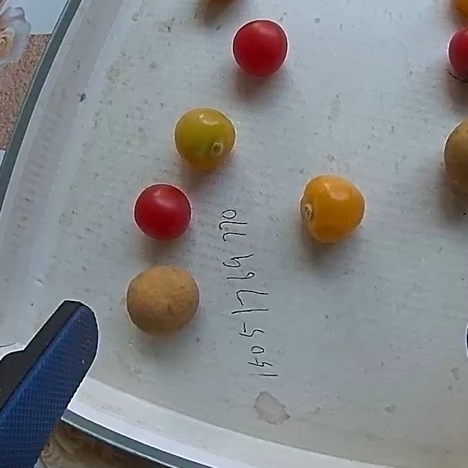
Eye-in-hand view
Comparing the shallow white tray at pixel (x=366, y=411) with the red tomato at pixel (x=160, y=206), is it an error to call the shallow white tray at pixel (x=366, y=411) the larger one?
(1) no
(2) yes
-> 1
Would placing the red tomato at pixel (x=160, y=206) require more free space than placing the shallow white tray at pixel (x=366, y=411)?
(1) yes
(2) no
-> 2
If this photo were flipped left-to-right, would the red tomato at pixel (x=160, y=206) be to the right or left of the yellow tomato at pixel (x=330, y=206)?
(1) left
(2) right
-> 2
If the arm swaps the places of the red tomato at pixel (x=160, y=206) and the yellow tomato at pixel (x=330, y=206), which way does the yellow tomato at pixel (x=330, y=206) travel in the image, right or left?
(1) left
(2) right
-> 1
